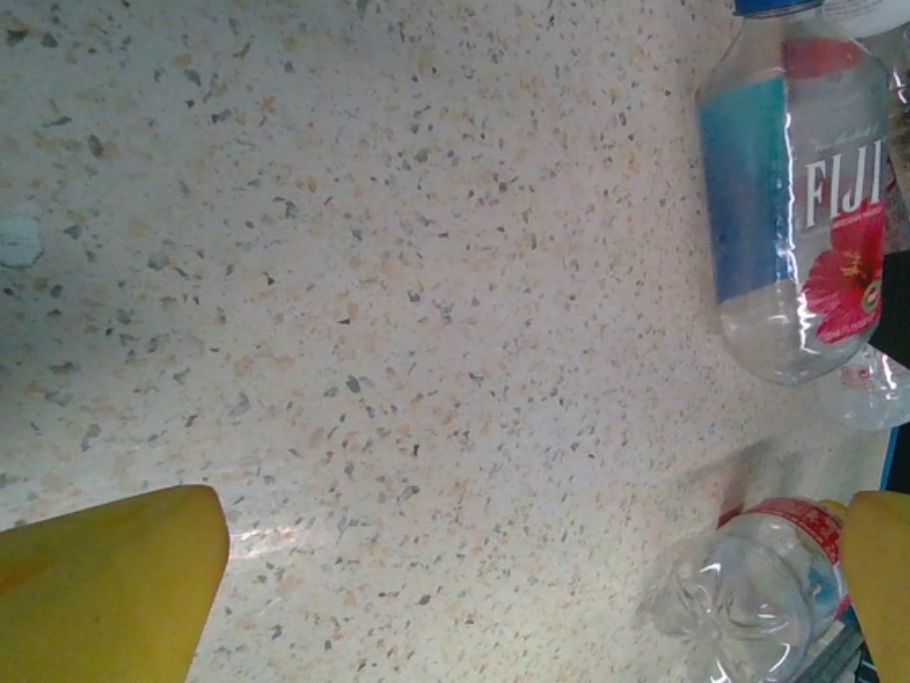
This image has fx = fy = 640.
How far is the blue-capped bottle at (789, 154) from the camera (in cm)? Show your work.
Actual size ~ 6.2 cm
Edge pixels: (703, 162), (886, 146)
Apparent size = sqrt((886 - 703)**2 + (162 - 146)**2) = 184 px
Distance = focal length * actual size / apparent size = 640 * 6.2 / 184 = 21.6 cm
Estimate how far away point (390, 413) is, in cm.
16.2
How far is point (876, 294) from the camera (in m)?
0.24
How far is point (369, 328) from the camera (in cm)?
15.4
